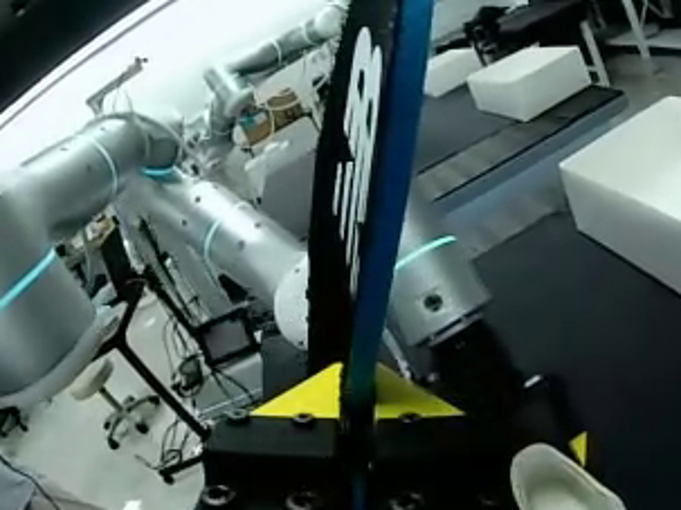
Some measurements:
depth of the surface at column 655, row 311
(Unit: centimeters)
55.5 cm
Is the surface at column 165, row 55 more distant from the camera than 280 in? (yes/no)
no
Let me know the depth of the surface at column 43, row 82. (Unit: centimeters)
404.9 cm
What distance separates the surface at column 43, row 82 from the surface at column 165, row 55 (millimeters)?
1426 mm
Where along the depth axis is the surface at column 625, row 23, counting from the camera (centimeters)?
372.4 cm
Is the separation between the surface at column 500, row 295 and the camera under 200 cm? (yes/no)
yes
